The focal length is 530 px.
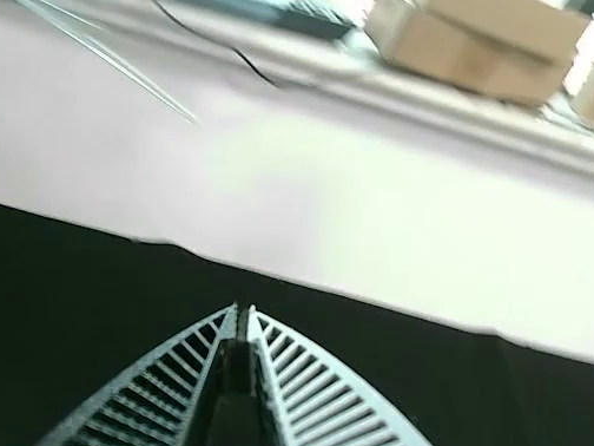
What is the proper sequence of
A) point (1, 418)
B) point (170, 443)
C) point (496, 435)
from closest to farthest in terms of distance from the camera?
1. point (170, 443)
2. point (1, 418)
3. point (496, 435)

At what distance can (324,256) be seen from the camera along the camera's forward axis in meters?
0.628

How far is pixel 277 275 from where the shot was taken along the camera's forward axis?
601 mm

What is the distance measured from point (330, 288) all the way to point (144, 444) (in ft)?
1.854

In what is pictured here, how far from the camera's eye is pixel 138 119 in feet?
1.781

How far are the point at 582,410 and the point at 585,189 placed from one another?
0.234 meters

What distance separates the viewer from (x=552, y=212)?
57.9cm

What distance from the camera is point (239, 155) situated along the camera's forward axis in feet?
1.838

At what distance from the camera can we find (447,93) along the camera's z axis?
515 millimetres

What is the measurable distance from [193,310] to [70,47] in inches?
10.79

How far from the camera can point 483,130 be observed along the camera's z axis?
1.739 feet

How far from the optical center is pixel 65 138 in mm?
558

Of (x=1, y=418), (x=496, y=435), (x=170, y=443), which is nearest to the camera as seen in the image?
(x=170, y=443)

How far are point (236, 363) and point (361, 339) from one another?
0.450m

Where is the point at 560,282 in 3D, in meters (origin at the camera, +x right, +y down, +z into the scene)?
(0.302, 0.069, 0.630)

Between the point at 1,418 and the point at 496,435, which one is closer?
the point at 1,418

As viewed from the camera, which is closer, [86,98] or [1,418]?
[1,418]

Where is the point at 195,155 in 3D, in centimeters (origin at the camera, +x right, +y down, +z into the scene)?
(-10.7, -7.1, 56.2)

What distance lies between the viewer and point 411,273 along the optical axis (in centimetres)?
63.6

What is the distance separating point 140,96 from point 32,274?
7.81 inches

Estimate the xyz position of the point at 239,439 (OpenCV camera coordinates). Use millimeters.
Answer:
(-45, 170, 416)

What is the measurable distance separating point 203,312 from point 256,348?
40.7 centimetres

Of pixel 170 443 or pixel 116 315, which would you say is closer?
pixel 170 443
